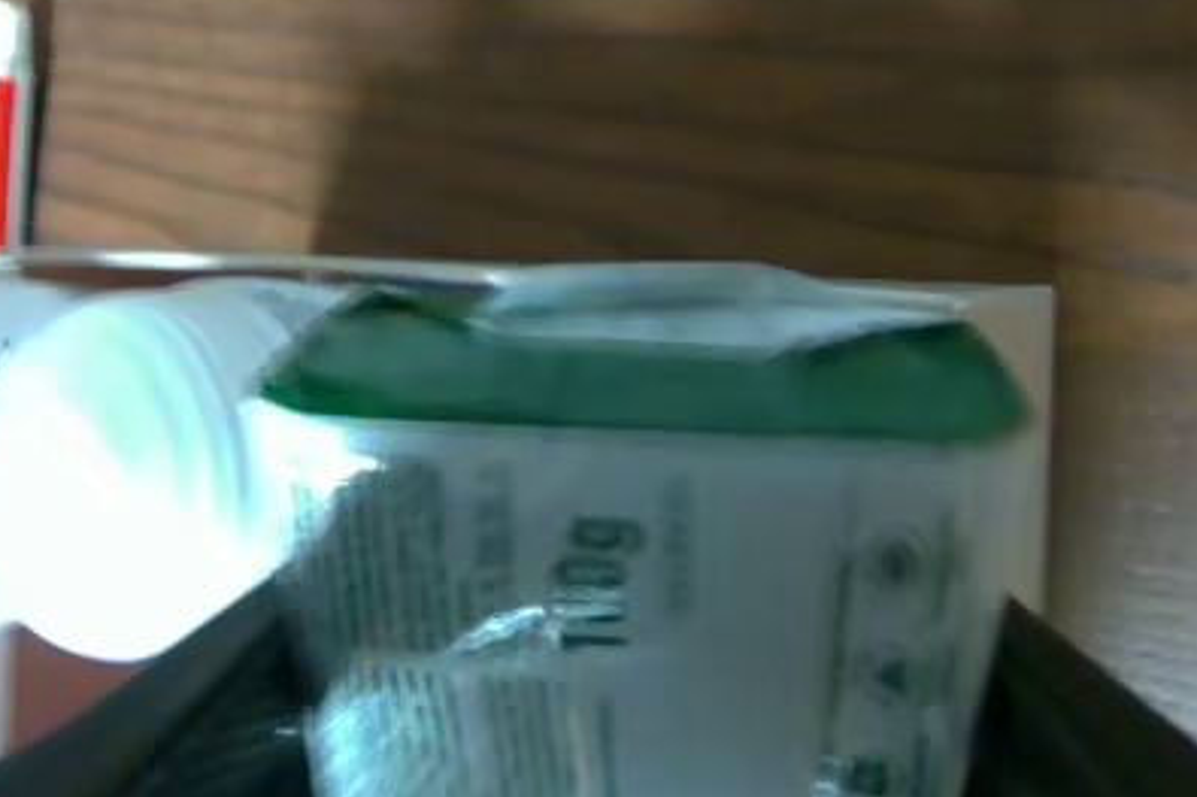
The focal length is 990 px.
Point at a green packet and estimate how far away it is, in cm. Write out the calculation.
Location: (643, 586)
Edge pixels: (295, 546), (1004, 546)
Size in the image = 1004 - 295 = 709 px
True size ≈ 5.1 cm
Depth = focal length × true size / size in the image = 990 × 5.1 / 709 = 7.1 cm
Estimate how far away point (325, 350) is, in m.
0.075
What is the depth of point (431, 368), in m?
0.072
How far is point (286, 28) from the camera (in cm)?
27.4
